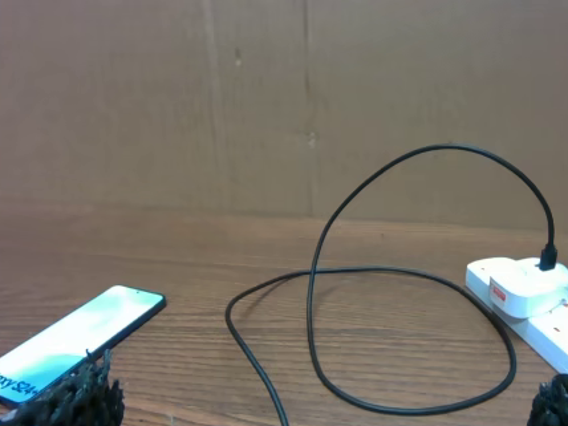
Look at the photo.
how much do we shift the wrist sideways to center the fingers on the phone
A rough figure will do.
left by 24 centimeters

